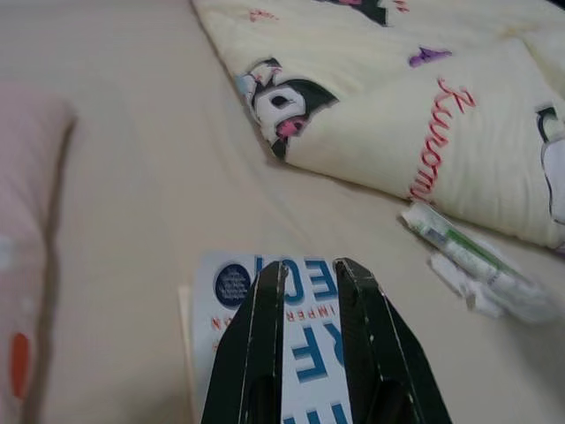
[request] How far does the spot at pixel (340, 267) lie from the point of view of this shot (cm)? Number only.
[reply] 10.4
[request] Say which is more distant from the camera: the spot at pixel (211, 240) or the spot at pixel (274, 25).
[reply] spot at pixel (274, 25)
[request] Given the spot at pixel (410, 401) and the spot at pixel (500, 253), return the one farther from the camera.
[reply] spot at pixel (500, 253)
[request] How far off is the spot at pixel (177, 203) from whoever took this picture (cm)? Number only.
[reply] 39.6
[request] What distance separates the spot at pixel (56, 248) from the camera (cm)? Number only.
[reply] 34.7
